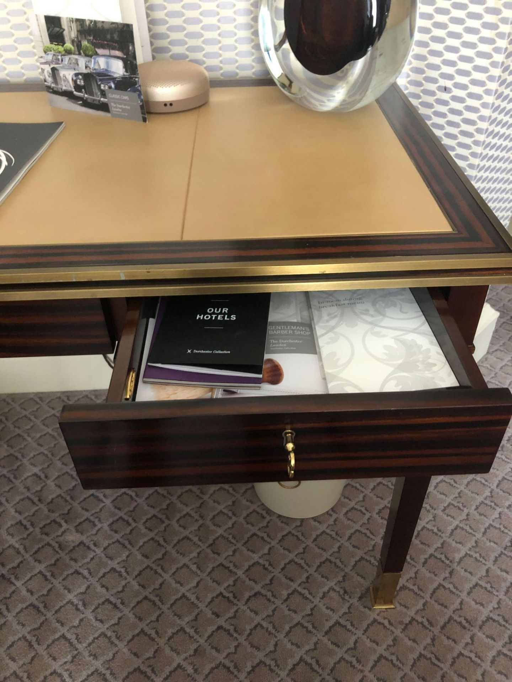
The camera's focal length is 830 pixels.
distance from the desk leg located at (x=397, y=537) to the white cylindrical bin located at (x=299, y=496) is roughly forty-two centimetres
